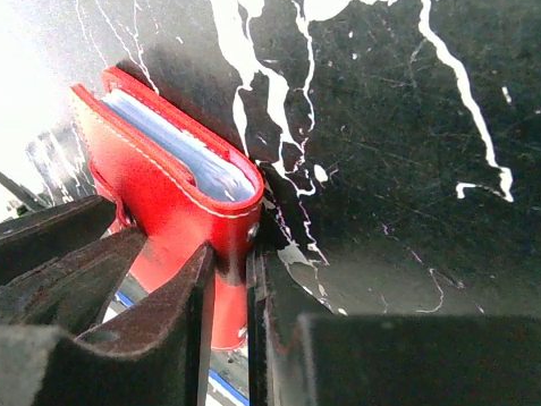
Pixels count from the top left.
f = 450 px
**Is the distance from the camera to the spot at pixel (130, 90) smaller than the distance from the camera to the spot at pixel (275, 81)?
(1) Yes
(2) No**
(2) No

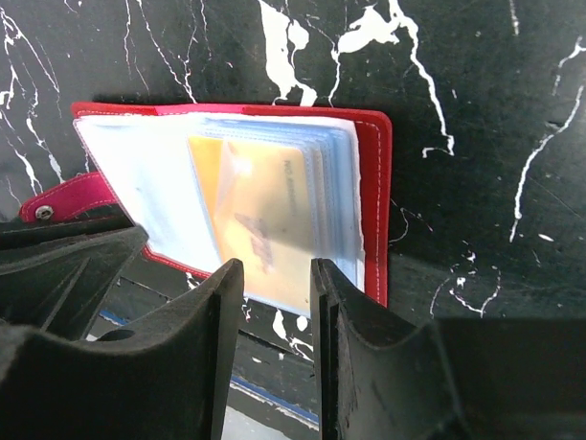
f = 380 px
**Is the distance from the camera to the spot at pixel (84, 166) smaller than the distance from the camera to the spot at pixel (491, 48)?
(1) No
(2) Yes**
(1) No

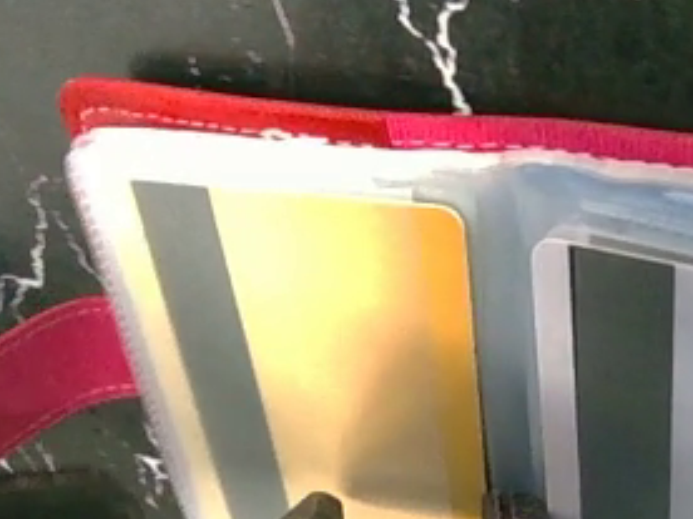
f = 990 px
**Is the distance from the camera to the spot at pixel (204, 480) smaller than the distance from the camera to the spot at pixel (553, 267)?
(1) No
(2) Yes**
(1) No

